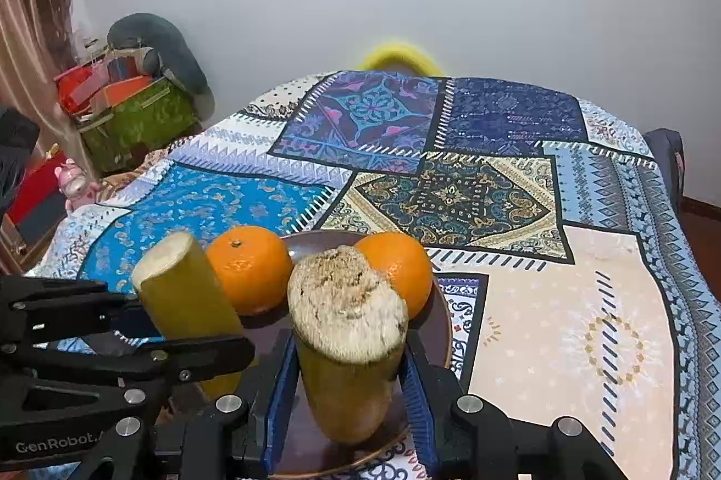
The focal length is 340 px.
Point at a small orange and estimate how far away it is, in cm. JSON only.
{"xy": [249, 260], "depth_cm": 22.1}
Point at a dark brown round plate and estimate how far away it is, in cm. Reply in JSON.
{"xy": [307, 456], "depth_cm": 16.2}
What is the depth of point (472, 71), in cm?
103.9
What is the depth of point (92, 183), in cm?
78.8
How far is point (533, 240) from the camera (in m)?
0.28
